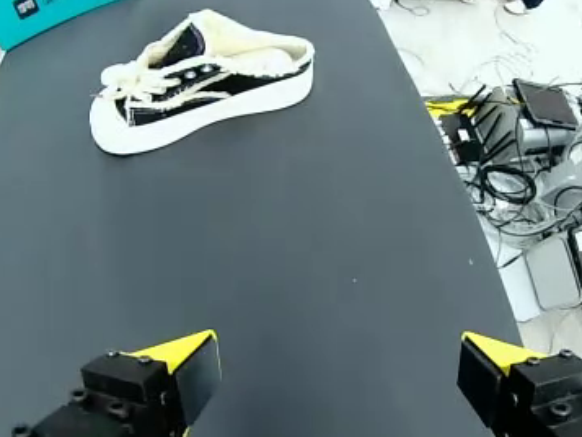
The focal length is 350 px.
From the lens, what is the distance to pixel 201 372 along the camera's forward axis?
0.10 meters

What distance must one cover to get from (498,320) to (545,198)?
0.98 meters

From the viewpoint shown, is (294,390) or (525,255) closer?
(294,390)

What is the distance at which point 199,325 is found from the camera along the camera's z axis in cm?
29.4

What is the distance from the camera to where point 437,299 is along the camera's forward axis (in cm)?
29.9

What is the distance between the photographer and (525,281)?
957mm

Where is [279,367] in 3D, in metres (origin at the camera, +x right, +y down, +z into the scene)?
(-0.013, 0.129, 0.281)

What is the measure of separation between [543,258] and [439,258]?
85.2 cm

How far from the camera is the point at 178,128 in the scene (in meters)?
0.34

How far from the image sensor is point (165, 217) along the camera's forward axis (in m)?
0.33

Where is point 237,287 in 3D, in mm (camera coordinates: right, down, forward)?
(-50, 62, 306)

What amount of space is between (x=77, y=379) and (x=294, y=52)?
41.9 cm

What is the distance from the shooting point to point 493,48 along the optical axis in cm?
148.6

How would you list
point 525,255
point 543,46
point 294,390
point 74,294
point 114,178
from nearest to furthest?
point 294,390, point 74,294, point 114,178, point 525,255, point 543,46

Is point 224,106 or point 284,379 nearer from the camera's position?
point 284,379

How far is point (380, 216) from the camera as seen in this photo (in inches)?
12.92

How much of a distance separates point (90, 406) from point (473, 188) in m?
1.21

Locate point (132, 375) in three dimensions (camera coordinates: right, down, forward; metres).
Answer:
(-0.041, 0.038, 0.073)

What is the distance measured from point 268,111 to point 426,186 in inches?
7.50

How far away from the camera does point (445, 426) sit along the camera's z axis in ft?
0.84

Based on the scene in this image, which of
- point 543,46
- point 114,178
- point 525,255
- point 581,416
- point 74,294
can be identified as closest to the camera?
point 581,416

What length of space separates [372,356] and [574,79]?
7.402 feet
